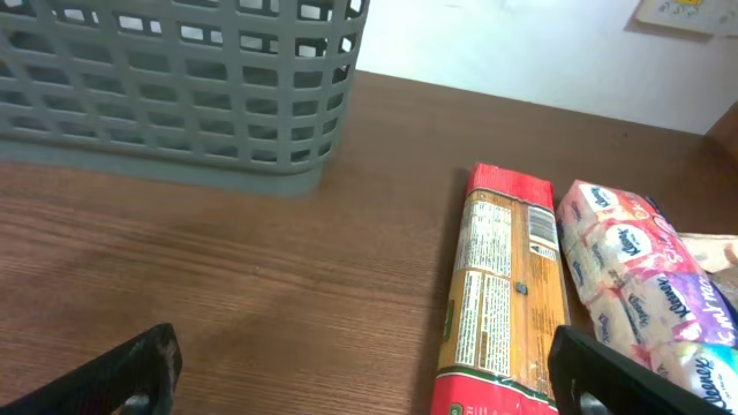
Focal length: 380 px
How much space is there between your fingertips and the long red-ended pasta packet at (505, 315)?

It measures 7.2 inches.

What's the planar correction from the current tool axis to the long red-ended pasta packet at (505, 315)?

It's 3.6 inches right and 3.8 inches down in the gripper's frame.

